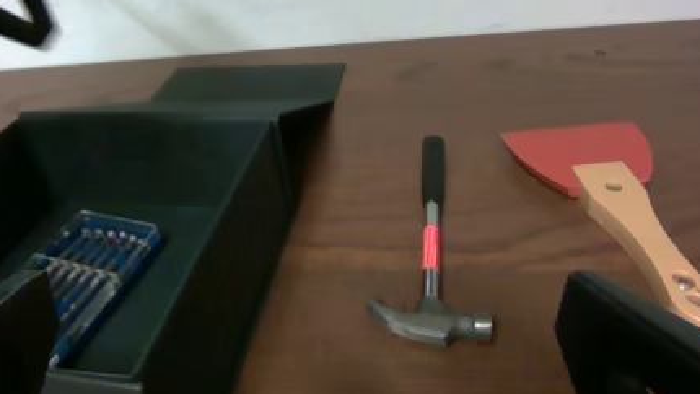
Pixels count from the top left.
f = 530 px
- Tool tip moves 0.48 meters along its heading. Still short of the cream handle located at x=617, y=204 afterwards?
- no
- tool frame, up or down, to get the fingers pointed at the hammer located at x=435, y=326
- For pointing at the hammer located at x=435, y=326, the required vertical shift in the gripper frame is down.
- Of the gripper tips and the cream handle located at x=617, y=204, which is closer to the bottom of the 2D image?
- The gripper tips are nearer the bottom of the 2D image than the cream handle located at x=617, y=204.
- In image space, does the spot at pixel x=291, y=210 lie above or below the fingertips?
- The spot at pixel x=291, y=210 appears above the fingertips in the photo.
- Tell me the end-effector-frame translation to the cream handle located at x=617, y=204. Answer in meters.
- The hand-frame displacement from the fingertips to the cream handle located at x=617, y=204 is 0.188 meters right, 0.105 meters down and 0.196 meters forward.
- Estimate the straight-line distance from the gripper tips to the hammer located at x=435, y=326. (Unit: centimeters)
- The fingertips are 19.8 centimeters from the hammer located at x=435, y=326.
